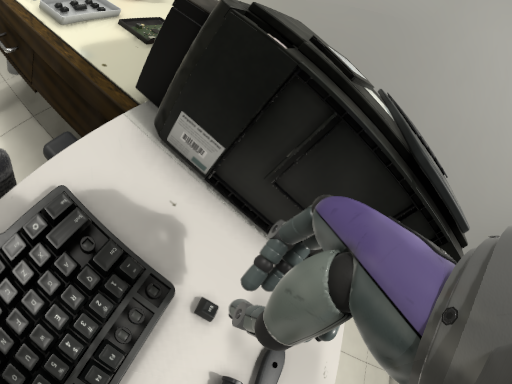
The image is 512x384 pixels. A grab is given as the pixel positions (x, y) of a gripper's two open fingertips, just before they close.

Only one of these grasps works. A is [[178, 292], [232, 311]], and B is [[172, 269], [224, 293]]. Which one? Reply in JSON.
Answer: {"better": "A", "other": "misses"}

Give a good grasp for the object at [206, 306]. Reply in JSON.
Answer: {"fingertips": [[186, 298], [222, 320]]}

